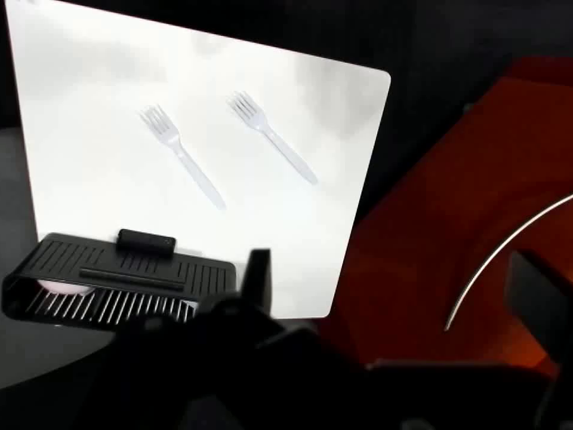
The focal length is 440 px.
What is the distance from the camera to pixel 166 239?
62.1 centimetres

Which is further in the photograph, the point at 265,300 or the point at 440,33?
the point at 440,33

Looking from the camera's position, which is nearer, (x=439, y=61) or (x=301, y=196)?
(x=301, y=196)

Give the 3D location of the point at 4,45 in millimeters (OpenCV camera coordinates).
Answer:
(-697, -419, 1118)

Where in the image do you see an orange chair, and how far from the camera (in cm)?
(517,149), 89.6 cm

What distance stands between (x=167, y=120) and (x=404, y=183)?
826mm

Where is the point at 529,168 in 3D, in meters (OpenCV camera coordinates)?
(0.473, -0.091, 0.832)

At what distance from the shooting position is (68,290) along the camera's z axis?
1.763 feet

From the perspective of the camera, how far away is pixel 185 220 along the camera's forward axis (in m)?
0.618

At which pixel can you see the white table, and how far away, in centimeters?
(99, 119), 55.3 centimeters

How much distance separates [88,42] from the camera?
0.521 meters

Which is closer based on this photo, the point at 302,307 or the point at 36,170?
the point at 36,170

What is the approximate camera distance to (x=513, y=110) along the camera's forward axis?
993 millimetres

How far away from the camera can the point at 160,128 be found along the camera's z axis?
22.28 inches

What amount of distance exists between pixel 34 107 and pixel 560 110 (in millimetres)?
909

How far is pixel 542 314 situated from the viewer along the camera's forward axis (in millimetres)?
133

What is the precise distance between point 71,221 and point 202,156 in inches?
7.56

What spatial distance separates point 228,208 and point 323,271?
0.180 meters

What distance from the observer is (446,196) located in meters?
1.014
